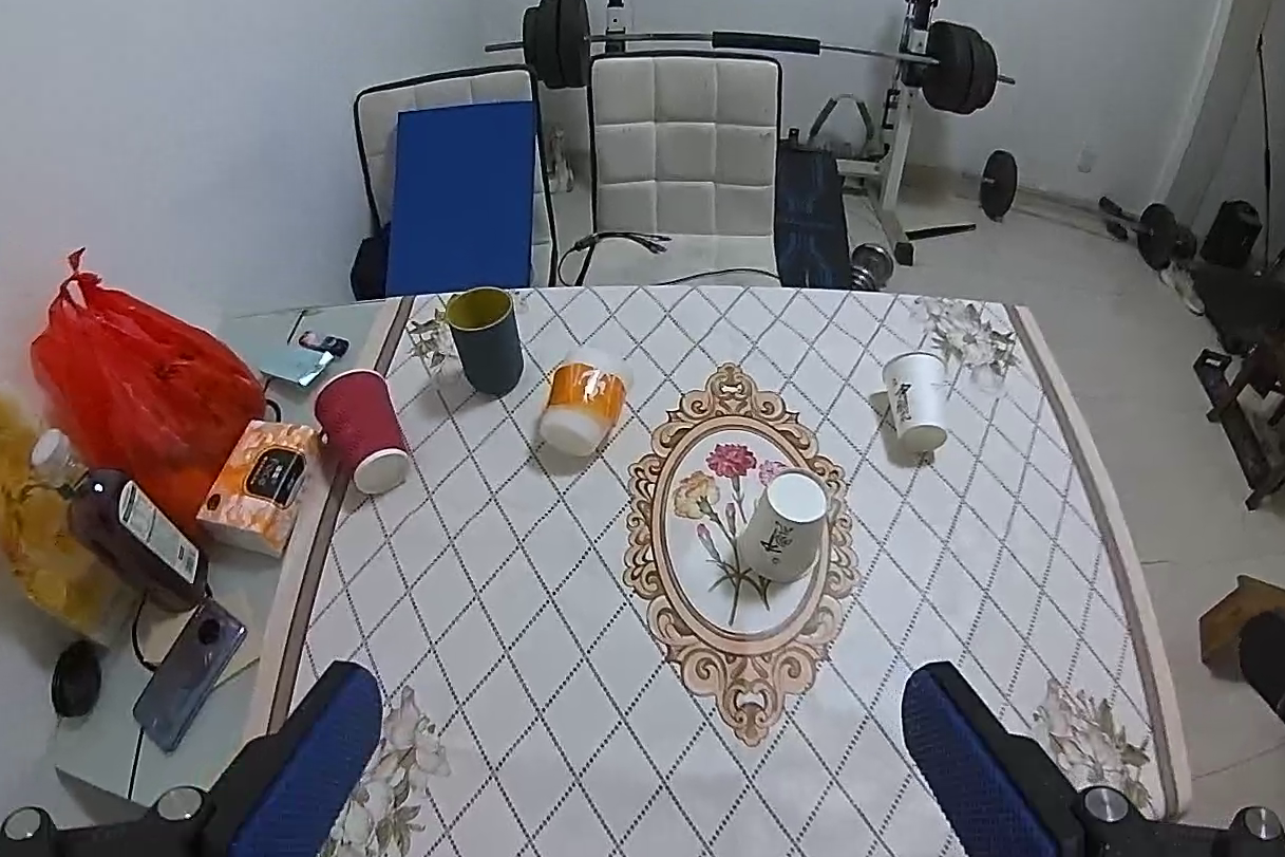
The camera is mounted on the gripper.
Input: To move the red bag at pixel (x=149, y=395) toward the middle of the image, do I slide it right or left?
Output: right
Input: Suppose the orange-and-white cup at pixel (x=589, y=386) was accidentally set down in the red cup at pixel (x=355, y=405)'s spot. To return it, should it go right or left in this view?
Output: right
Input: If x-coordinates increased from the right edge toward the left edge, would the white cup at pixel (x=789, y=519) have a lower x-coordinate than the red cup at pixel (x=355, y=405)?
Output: yes
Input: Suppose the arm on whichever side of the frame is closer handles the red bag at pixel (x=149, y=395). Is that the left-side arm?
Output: yes
